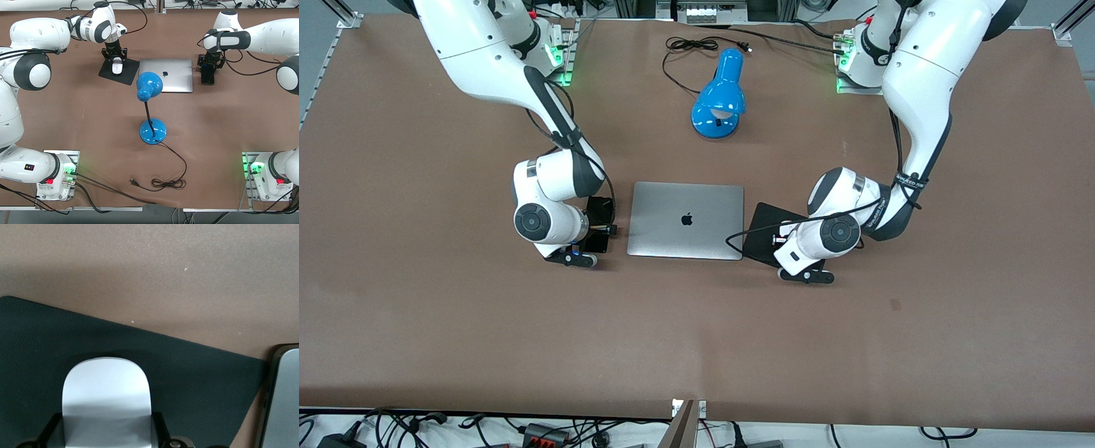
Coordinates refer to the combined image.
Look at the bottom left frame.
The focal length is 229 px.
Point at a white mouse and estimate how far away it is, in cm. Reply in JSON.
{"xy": [106, 411], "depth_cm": 15.1}
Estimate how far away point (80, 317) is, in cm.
15.9
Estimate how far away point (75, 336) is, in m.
0.164
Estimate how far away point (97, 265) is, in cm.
14.9
